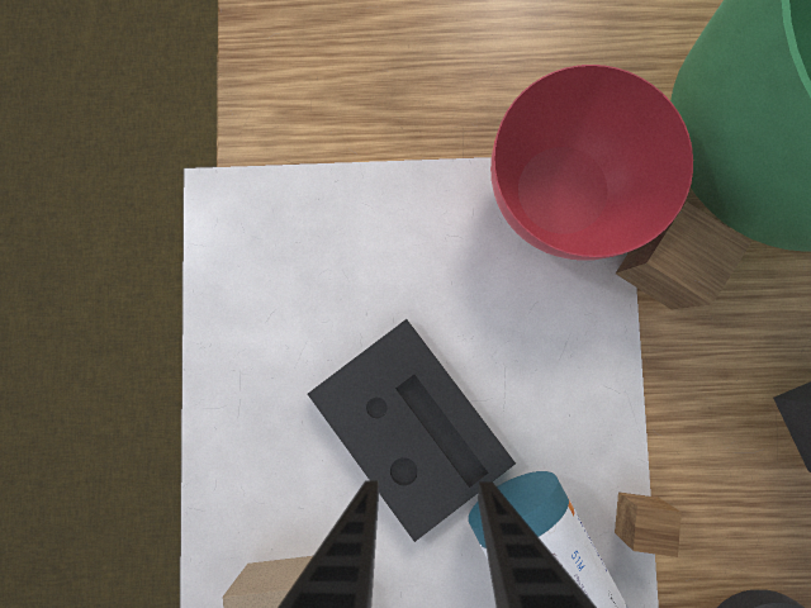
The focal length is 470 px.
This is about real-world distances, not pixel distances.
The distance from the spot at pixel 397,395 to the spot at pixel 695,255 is 0.23 metres.
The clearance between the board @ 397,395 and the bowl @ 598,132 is 0.10 metres.
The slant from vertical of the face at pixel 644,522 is 90°.
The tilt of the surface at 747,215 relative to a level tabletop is 82°.
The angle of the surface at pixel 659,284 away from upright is 0°.
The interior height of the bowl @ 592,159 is 0.06 metres.
